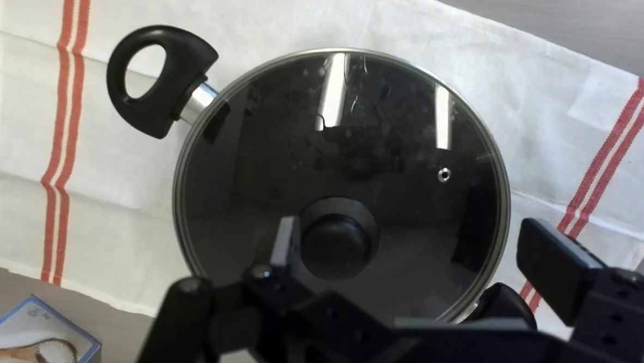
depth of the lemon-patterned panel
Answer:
not in the image
Please tell me whether pixel 524,111 or the knob is farther from the camera.
Answer:
pixel 524,111
